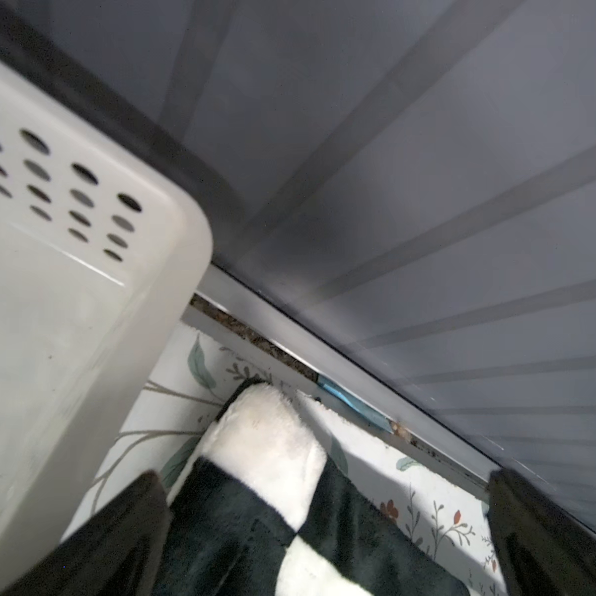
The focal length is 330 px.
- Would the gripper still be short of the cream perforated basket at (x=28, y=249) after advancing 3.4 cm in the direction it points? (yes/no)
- Yes.
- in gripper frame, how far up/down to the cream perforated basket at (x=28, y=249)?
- Up: 4.0 cm.
